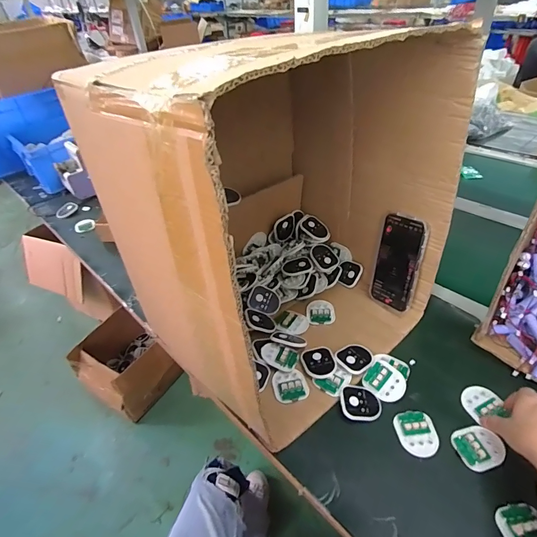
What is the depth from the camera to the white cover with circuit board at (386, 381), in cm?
53.3
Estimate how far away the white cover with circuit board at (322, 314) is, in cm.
65.1
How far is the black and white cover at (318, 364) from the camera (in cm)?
56.0
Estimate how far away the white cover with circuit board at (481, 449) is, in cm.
45.4
